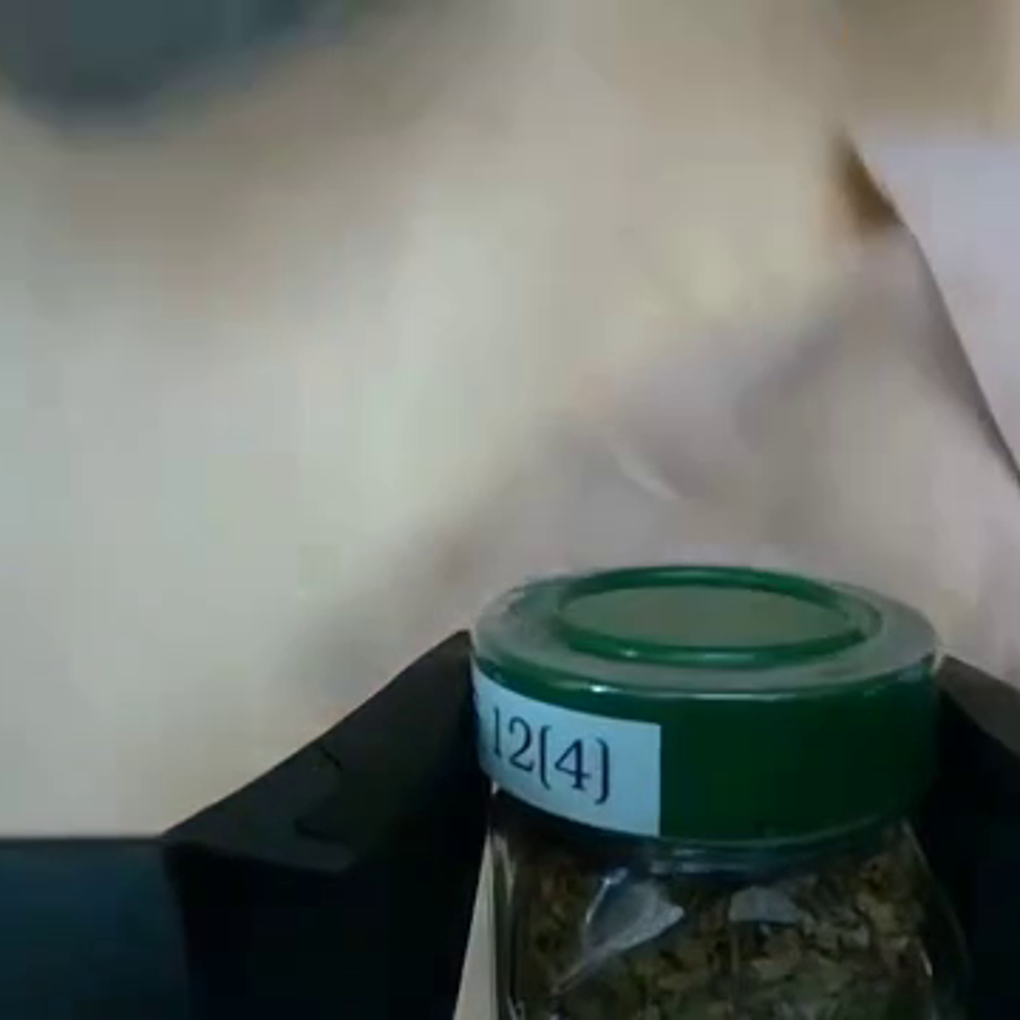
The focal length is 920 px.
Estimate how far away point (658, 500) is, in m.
0.176
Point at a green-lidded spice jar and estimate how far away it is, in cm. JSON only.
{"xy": [704, 695], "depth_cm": 7.3}
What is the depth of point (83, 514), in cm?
17.9
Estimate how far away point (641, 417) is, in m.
0.197
